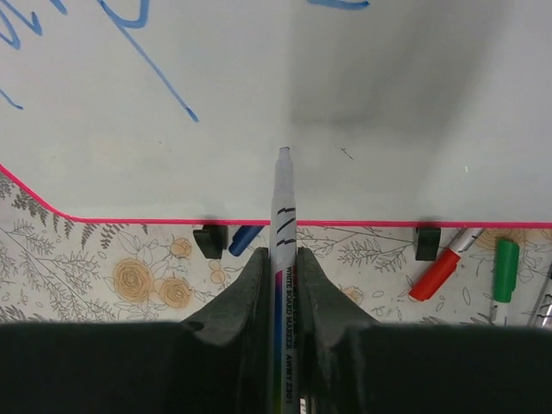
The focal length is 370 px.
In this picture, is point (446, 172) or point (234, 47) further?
point (446, 172)

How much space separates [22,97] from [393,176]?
0.661ft

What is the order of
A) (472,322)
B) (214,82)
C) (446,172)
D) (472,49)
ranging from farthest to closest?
(472,322) > (446,172) > (214,82) > (472,49)

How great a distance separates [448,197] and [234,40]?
0.143 meters

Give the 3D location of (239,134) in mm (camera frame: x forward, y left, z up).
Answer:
(196, 19, 38)

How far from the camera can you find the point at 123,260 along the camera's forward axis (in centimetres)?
32.3

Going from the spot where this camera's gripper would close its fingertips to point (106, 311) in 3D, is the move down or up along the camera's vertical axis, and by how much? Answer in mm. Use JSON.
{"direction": "down", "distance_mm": 73}

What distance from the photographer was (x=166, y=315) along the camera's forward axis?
31.9 centimetres

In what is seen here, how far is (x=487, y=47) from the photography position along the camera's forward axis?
138mm

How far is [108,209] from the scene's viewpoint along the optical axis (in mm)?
278

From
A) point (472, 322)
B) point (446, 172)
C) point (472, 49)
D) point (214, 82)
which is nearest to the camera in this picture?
point (472, 49)

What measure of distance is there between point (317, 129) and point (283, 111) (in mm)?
19

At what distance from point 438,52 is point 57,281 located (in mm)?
356

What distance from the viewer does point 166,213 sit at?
27.1 cm

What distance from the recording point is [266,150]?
0.203 metres

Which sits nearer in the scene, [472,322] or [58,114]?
[58,114]

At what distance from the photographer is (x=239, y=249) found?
0.285 meters

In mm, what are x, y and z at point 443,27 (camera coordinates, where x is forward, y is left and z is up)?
(134, -61, 66)

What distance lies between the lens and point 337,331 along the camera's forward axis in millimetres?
70

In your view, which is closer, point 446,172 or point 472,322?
point 446,172

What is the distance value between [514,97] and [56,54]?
0.202 m

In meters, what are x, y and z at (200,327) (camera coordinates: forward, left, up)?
(0.072, 0.015, -0.023)

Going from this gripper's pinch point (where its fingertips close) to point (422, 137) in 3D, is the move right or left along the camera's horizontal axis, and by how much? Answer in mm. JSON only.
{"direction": "right", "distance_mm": 67}

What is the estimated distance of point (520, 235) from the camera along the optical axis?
0.241 meters

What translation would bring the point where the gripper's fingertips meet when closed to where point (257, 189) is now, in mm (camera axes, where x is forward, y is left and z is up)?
(83, 15, 31)

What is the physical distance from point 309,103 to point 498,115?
0.084 metres

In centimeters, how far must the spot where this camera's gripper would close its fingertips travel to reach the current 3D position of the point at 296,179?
7.9
